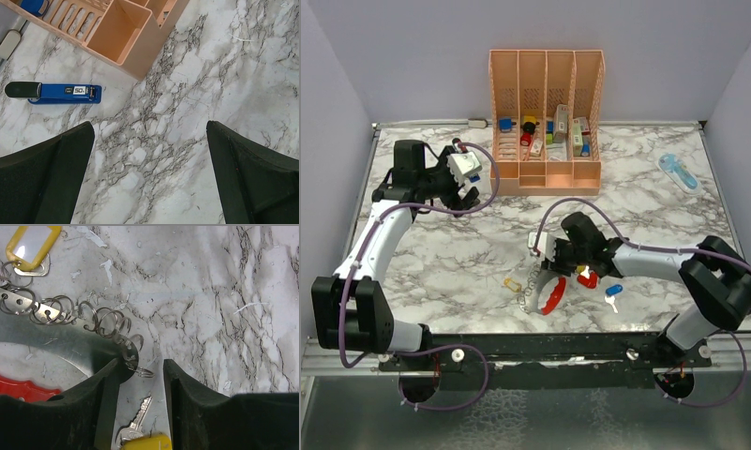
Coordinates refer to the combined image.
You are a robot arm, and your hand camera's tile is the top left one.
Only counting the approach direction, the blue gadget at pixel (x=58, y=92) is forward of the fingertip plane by 142 millimeters.
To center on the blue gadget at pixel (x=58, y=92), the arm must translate left.
